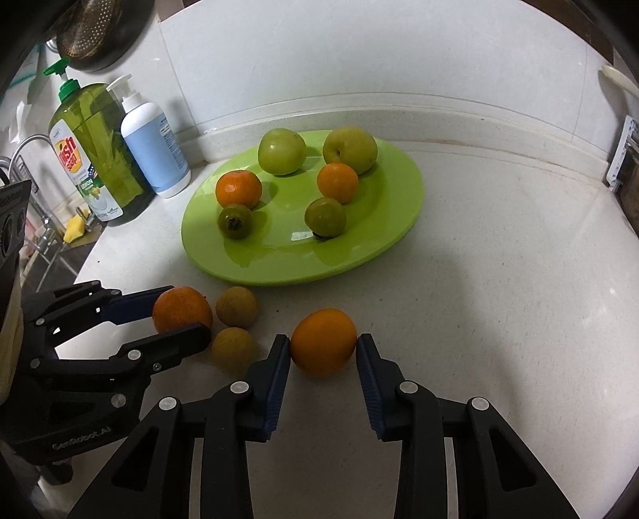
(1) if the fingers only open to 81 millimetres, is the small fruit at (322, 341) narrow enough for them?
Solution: yes
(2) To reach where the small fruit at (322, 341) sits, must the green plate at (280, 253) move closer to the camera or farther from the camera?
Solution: closer
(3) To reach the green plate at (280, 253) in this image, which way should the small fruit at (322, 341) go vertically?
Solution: up
